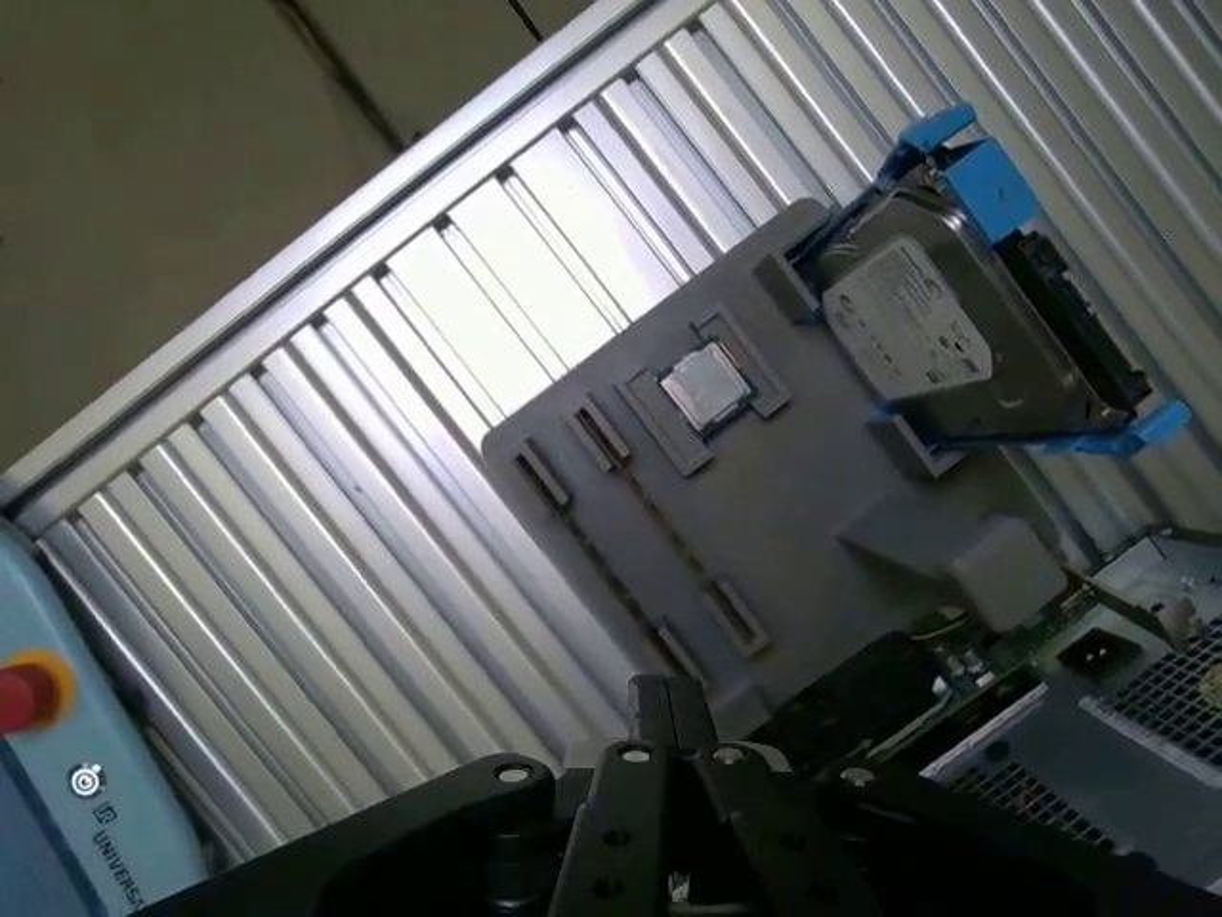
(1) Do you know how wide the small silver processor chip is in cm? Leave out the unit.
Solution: 3.4
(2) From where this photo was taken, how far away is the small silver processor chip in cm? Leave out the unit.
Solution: 35.6
